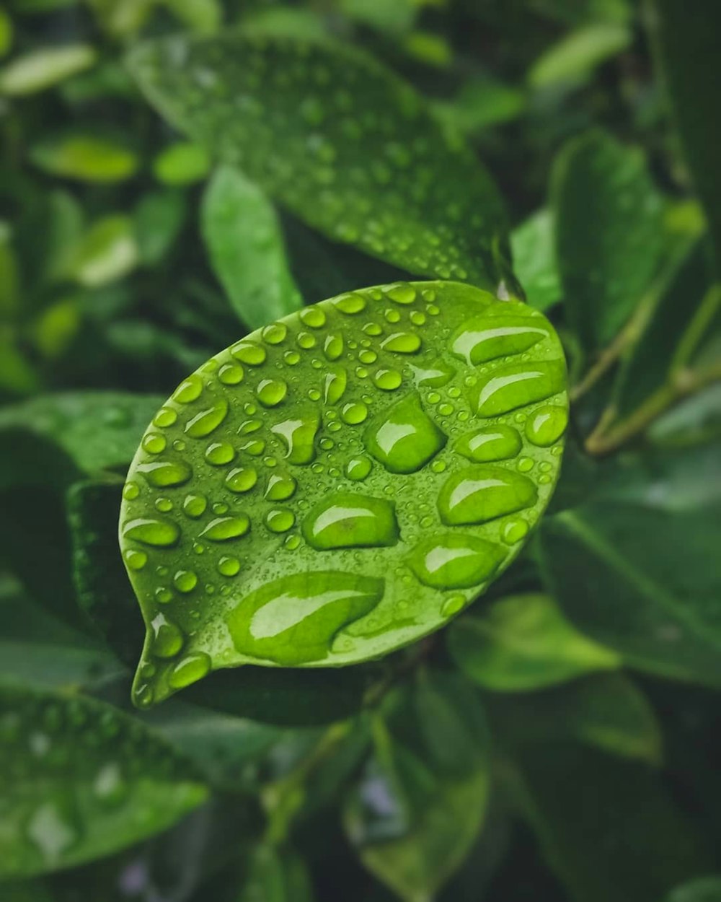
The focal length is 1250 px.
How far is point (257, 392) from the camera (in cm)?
12.0
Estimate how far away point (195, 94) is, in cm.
18.5
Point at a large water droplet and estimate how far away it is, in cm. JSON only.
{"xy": [301, 614], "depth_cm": 11.5}
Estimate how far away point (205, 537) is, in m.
0.116
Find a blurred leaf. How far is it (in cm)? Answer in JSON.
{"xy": [335, 147], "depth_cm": 18.5}
